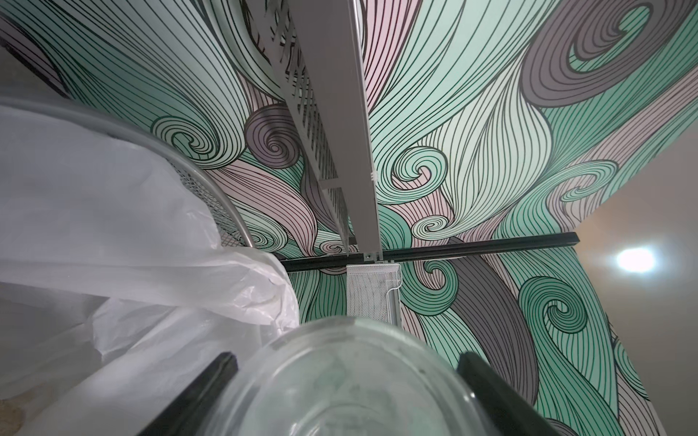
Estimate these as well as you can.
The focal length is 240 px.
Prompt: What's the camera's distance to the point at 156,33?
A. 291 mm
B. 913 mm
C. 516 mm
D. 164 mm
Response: A

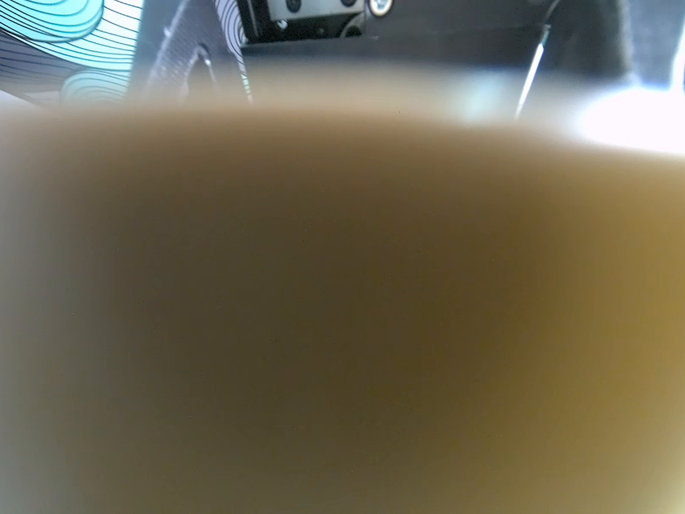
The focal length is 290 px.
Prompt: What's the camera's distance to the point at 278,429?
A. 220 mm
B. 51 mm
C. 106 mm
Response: B

